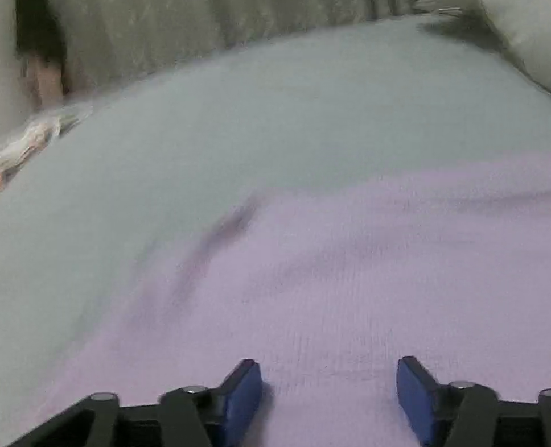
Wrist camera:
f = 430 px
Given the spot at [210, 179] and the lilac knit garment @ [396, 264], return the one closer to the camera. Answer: lilac knit garment @ [396, 264]
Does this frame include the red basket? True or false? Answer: False
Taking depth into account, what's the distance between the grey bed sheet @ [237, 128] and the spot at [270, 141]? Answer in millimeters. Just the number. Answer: 79
